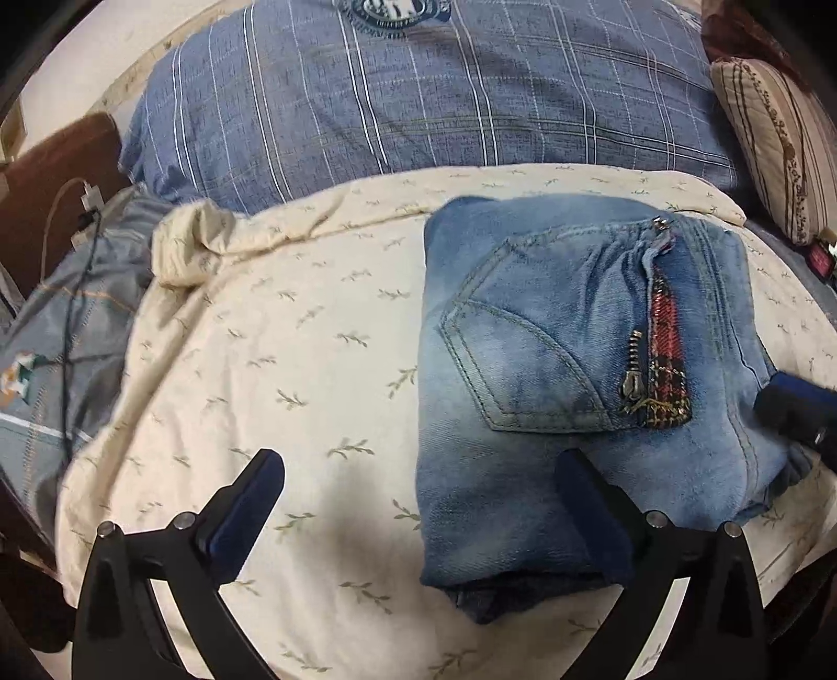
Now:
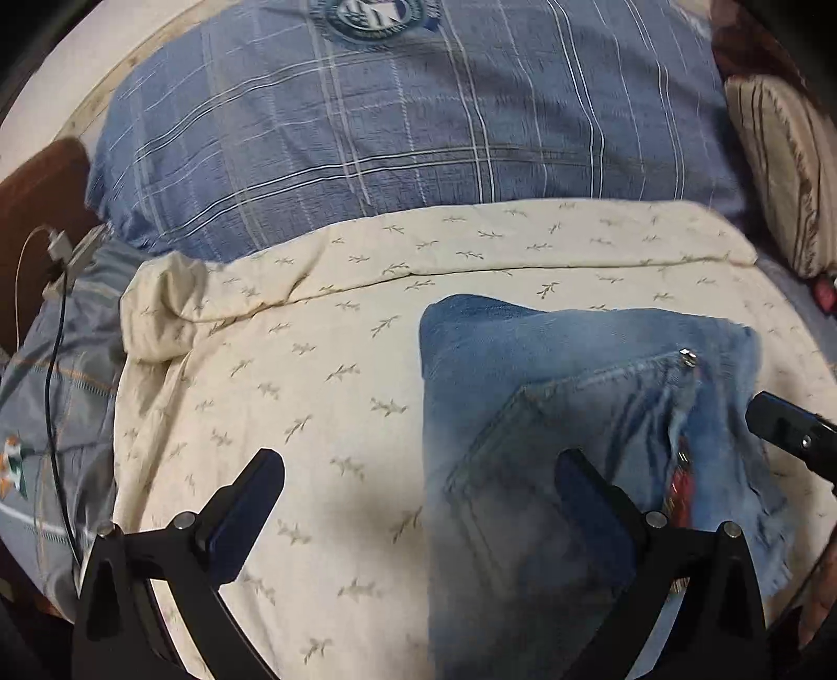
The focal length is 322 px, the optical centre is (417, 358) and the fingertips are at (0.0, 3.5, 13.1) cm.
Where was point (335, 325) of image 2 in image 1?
[351, 250]
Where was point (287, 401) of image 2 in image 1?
[302, 313]
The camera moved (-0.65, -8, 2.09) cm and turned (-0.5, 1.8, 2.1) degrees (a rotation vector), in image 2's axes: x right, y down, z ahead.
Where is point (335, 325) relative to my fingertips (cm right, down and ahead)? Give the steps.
Match in image 1: (351, 250)
Lens distortion: too large to triangulate
Depth by eye ~ 27.7 cm
Right of the camera ~ -7.2 cm
Down from the camera ~ -2.9 cm
From the fingertips = (right, down, depth) - fingertips = (-7.2, -2.9, 27.7) - (0.0, 3.5, 13.1) = (-7.2, -6.4, 14.6) cm
Between the fingers? no
